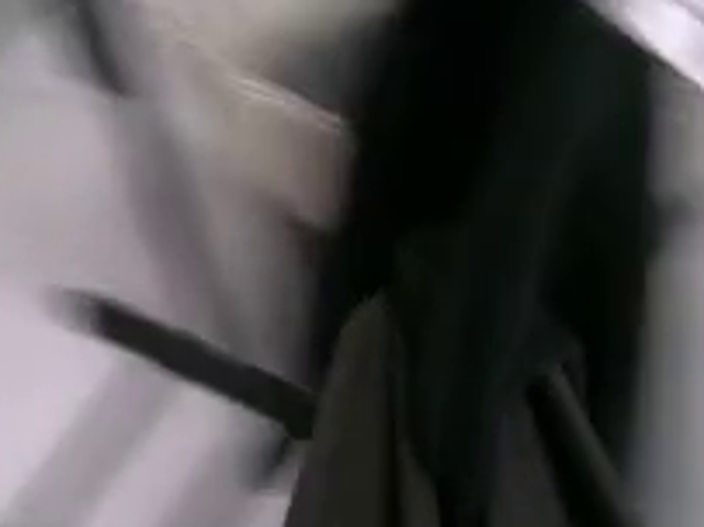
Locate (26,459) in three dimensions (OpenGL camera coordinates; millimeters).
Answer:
(-333, -202, -1134)

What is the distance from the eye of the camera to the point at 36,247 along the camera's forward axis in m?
1.310

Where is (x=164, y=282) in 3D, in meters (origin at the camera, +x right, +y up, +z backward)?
(-0.210, -0.024, -1.262)

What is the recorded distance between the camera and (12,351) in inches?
48.06

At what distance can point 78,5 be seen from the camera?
75.4 cm

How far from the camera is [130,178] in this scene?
4.484 ft

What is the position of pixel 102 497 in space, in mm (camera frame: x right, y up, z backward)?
(-247, -233, -1097)

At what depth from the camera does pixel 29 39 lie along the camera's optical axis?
5.029 feet

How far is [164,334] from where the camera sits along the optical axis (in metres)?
1.181

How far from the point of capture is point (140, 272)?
50.13 inches

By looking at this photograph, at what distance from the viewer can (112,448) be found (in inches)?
44.48

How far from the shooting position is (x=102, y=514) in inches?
42.74
